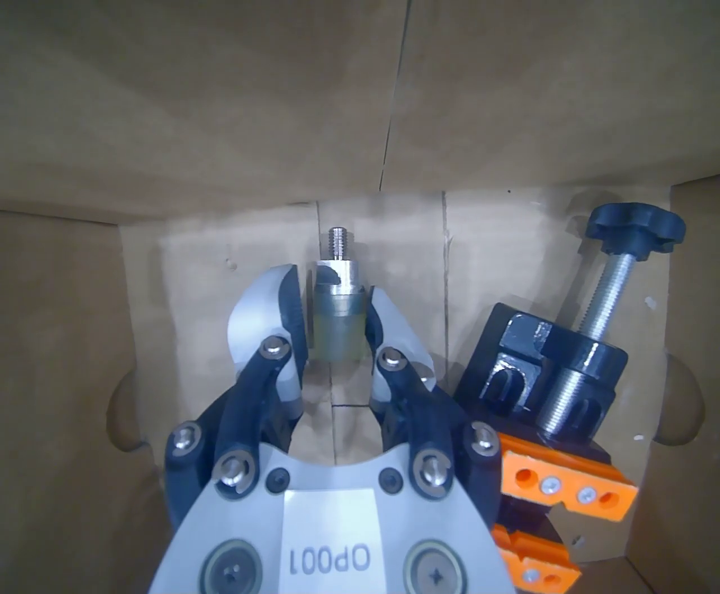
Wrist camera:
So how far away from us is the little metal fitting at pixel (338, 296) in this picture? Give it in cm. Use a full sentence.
From the viewpoint of this photo, the little metal fitting at pixel (338, 296) is 11.7 cm away.
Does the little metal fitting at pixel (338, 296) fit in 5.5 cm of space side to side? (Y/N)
Y
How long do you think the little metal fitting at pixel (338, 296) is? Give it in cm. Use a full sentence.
Measured along its longest side, the little metal fitting at pixel (338, 296) is about 6.1 cm.
